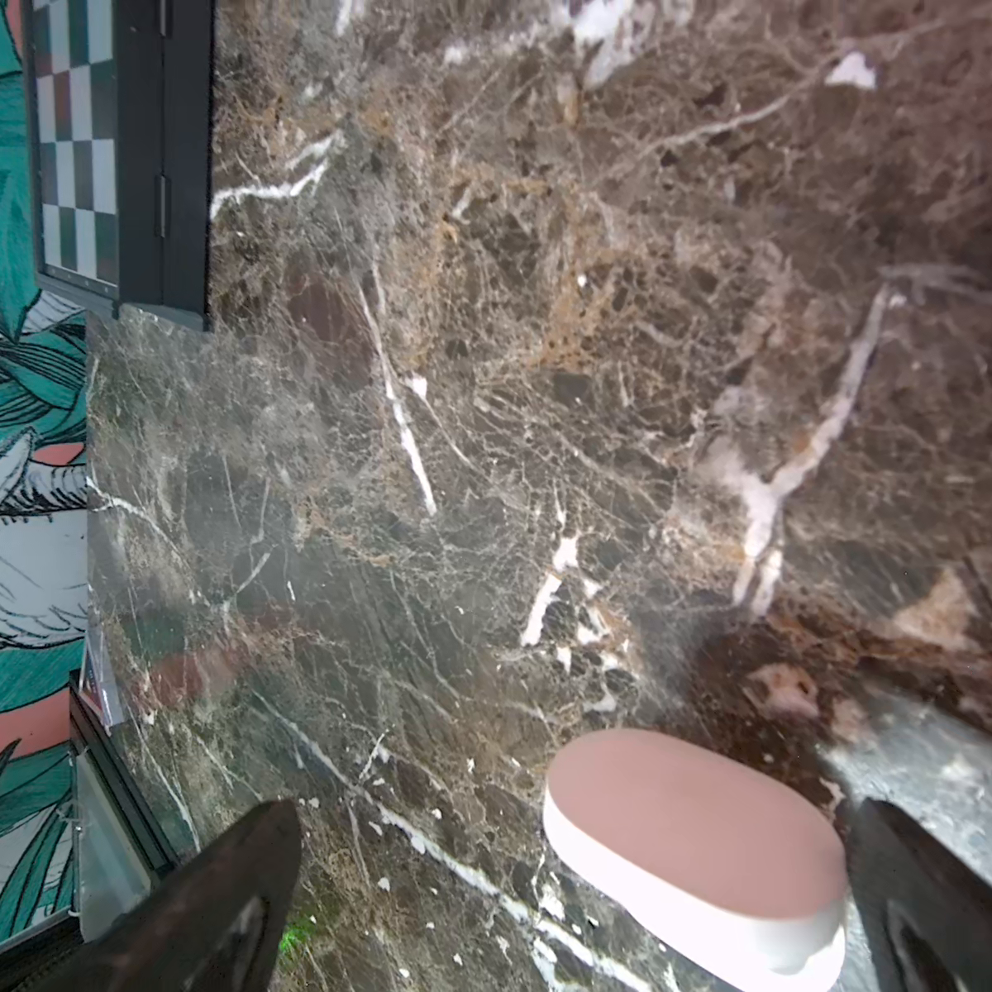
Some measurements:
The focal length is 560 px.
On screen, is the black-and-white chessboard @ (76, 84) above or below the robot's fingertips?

above

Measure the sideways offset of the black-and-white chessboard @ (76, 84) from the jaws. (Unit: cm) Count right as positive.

-21.9

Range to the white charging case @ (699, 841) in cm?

10.3

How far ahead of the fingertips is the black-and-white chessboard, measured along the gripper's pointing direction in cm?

24.7

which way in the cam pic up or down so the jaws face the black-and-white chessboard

up

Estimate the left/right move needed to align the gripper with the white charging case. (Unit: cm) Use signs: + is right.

2.5

